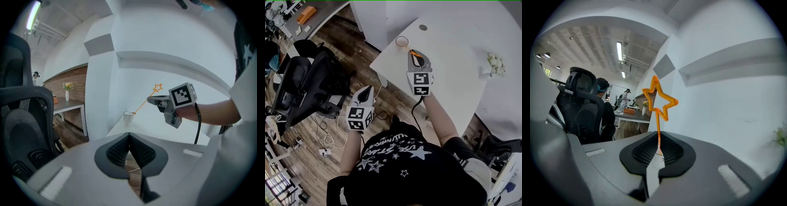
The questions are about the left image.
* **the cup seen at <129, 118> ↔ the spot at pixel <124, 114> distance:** 41 mm
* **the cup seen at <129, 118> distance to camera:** 404 mm
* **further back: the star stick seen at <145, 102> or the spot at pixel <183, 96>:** the star stick seen at <145, 102>
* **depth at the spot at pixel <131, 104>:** 795 mm
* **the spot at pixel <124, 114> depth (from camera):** 408 mm
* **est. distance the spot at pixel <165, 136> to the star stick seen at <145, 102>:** 489 mm
